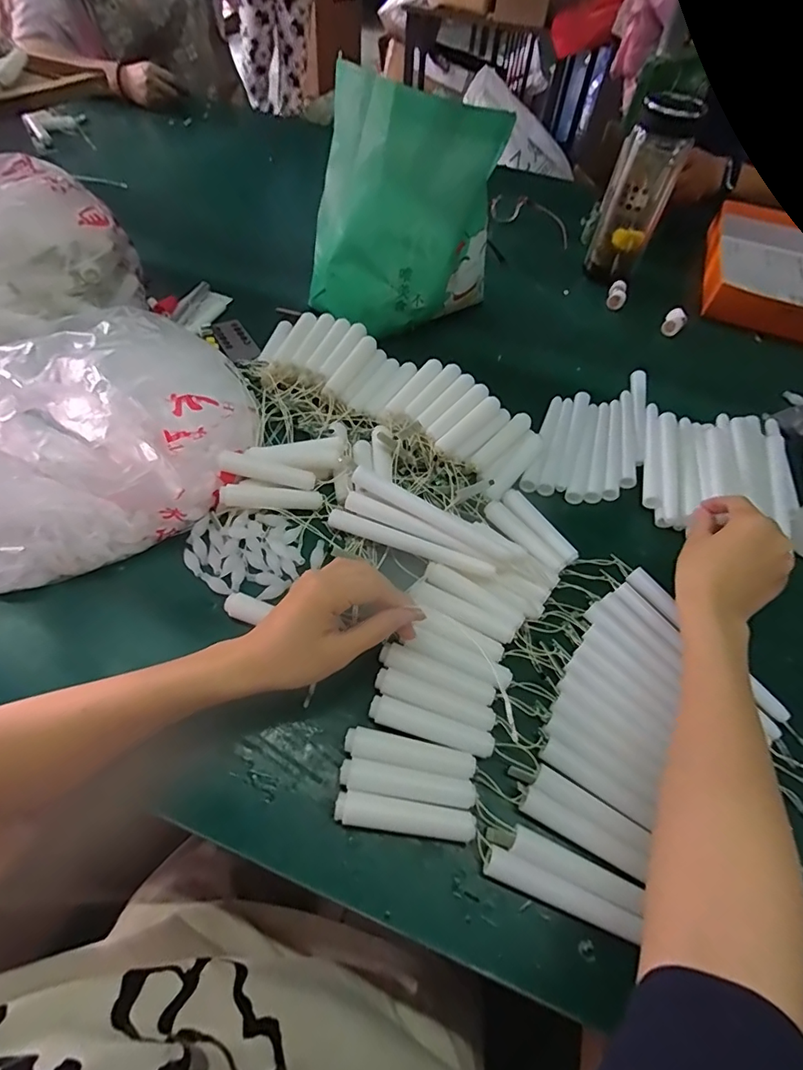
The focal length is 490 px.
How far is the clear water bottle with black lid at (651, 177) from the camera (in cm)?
67.7
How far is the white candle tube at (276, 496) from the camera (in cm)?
45.7
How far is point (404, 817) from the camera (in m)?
0.309
